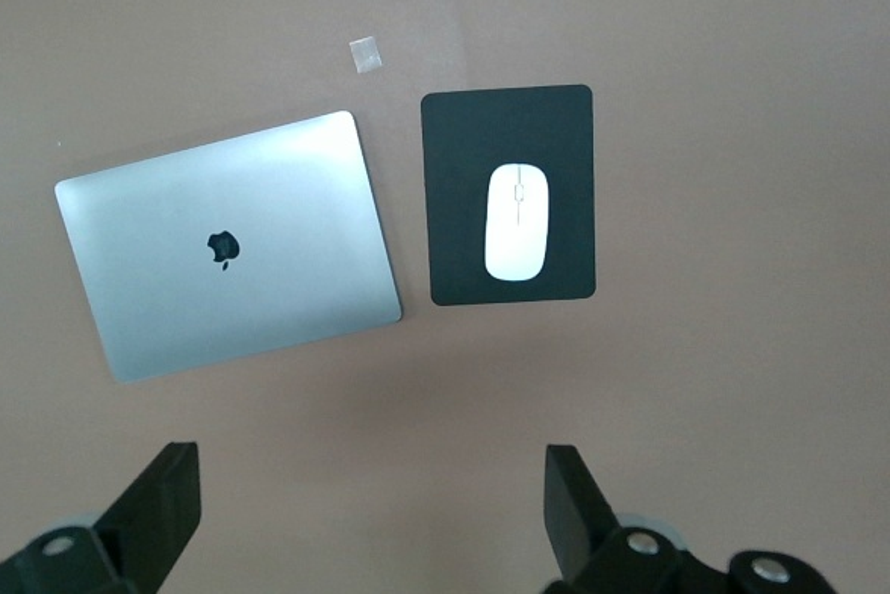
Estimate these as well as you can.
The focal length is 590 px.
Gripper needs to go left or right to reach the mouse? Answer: Right
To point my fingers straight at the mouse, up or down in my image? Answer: Up
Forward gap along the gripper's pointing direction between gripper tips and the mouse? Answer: 409 mm
